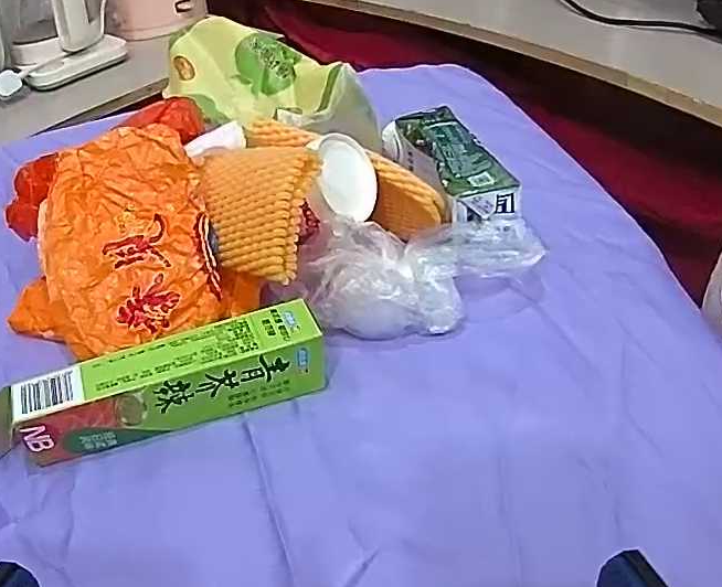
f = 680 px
Give me the range from the camera to the white paper cup. Around 14.9 inches.
Can you see whether the orange crumpled wrapper @ (123, 242) or the surface at (265, 136) is farther from the camera? The surface at (265, 136).
distance from camera to the yellow-green bag? Around 18.9 inches.
how far away is the purple cloth @ (290, 550) from the camera in this shot Around 10.4 inches.
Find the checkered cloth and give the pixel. No checkered cloth visible.
